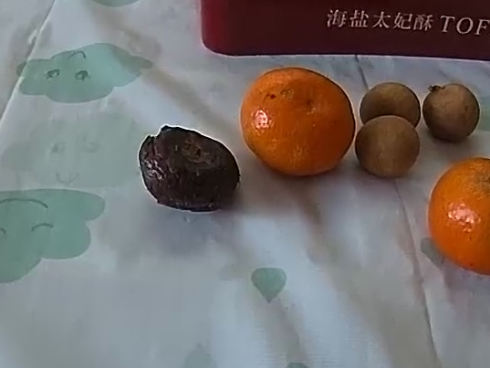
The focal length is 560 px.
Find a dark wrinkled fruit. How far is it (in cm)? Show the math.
Location: (186, 167)
Edge pixels: (138, 156), (237, 184)
Span in pixels = √((237 - 138)² + (184 - 156)²) = 103 px
Physical span ≈ 3.5 cm
Depth = focal length × physical span / span in pixels = 560 × 3.5 / 103 = 19.0 cm
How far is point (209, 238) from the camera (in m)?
0.194
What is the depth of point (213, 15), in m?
0.249
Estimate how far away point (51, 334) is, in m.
0.174
